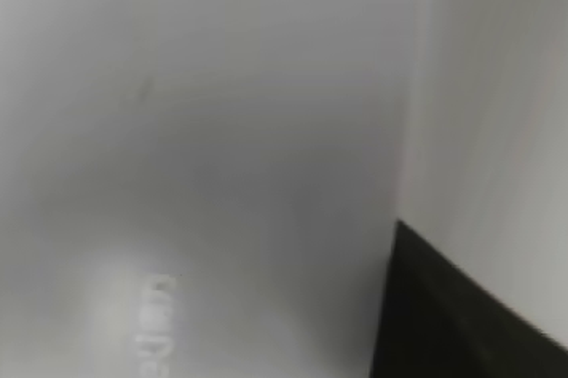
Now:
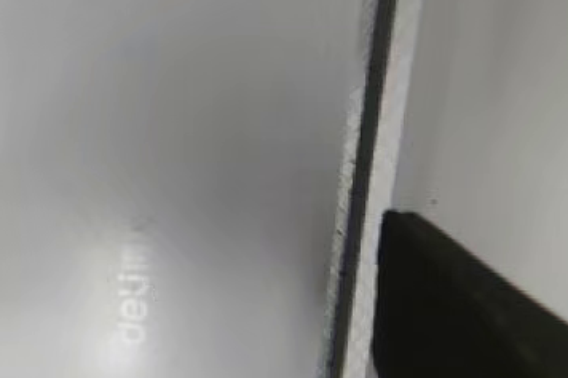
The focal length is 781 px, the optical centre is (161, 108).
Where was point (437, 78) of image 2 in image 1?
out of view
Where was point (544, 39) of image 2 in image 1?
out of view
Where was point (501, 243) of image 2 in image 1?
out of view
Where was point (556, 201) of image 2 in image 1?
out of view
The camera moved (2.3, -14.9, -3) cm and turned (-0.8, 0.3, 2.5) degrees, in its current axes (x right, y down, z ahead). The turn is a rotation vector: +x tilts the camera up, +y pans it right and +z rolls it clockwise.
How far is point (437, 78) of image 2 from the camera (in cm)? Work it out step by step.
Match in image 1: out of view, so can't triangulate
Estimated depth ≈ 15.2 cm
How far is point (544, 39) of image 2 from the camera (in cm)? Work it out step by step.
Match in image 1: out of view, so can't triangulate
Estimated depth ≈ 14.9 cm
